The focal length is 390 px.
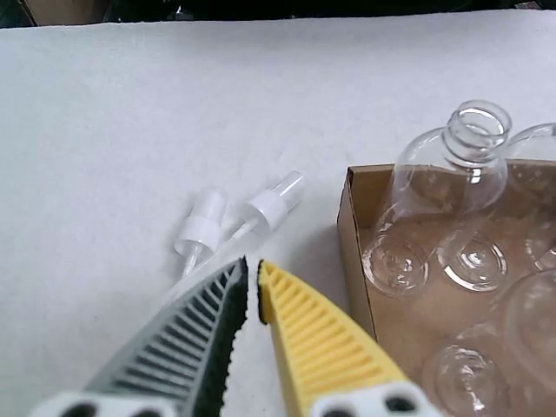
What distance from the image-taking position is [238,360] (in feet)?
0.654

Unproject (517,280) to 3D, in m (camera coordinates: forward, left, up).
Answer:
(0.224, -0.136, -0.040)

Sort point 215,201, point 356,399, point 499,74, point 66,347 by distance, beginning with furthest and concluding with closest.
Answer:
point 499,74 > point 215,201 > point 66,347 > point 356,399

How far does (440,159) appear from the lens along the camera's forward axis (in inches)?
6.39

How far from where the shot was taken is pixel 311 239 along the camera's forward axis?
244 mm

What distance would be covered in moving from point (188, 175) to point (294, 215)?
81 mm

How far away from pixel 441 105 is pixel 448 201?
0.620 feet

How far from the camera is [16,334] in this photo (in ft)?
0.676

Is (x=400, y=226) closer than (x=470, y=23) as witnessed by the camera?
Yes

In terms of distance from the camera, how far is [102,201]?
10.23 inches

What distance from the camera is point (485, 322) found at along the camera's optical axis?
0.209 meters

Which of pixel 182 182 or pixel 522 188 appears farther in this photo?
pixel 182 182

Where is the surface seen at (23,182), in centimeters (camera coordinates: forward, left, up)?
(27.0, 17.6, 1.9)

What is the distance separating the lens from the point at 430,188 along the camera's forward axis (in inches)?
6.73

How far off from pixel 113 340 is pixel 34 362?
3.9 centimetres

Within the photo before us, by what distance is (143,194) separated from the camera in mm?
264

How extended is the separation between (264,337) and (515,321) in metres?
0.134

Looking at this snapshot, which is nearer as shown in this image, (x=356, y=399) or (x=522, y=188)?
(x=356, y=399)

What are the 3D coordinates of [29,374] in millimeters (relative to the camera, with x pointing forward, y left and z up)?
(194, 124, -82)

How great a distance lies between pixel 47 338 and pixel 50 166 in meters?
0.129

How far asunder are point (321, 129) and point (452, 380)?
0.193 metres

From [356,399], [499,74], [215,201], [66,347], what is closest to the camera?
[356,399]

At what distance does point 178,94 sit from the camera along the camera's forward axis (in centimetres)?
32.9
